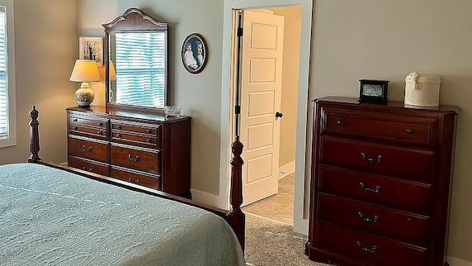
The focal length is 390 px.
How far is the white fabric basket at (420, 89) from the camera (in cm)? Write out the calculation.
Endpoints: (404, 89), (440, 89)
Real span ≈ 24.0 cm
Apparent span = 440 - 404 = 36 px
Distance = focal length * real span / apparent span = 390 * 24.0 / 36 = 260.0 cm
